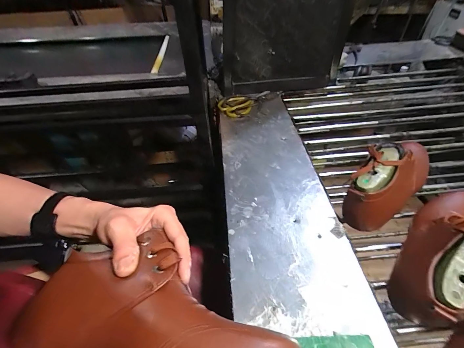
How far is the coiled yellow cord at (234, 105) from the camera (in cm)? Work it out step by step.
Edges: (217, 105), (254, 105)
Actual size: about 12.1 cm
Apparent size = 254 - 217 = 37 px
Focal length: about 240 px
Depth = focal length * actual size / apparent size = 240 * 12.1 / 37 = 78.5 cm
